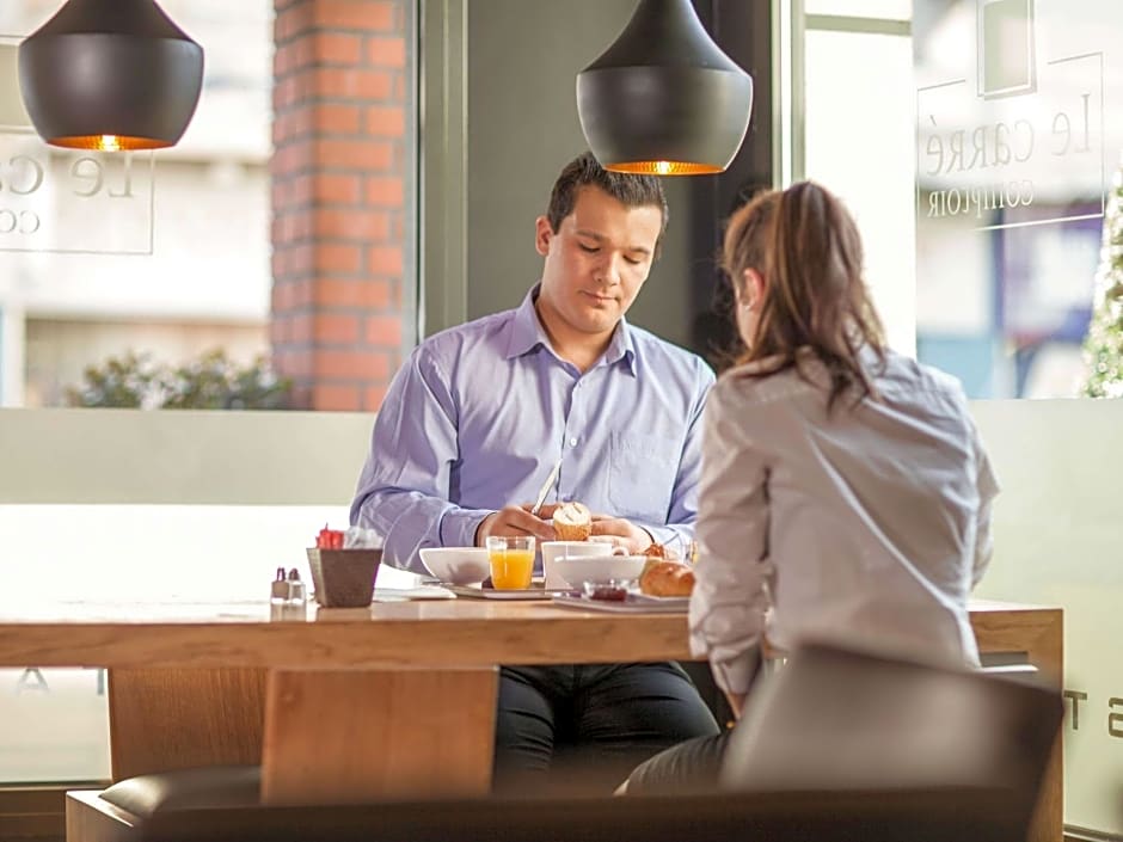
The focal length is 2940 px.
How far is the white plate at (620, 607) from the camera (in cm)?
398.9
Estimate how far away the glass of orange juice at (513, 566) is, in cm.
437.1
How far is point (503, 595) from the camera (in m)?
4.250
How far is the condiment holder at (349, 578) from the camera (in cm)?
392.5
